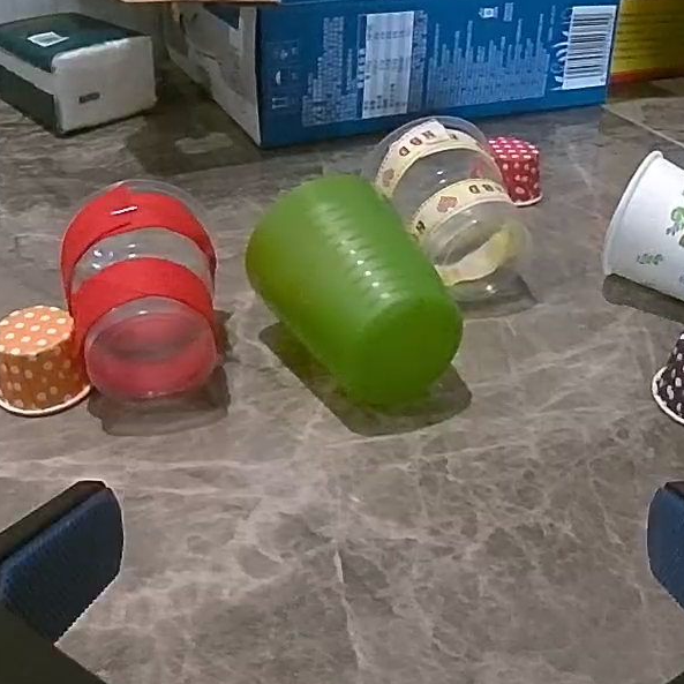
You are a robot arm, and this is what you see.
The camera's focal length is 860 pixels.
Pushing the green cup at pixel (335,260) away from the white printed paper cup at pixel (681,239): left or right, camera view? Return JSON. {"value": "left"}
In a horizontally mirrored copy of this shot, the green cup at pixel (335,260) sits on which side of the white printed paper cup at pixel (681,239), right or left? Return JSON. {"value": "right"}
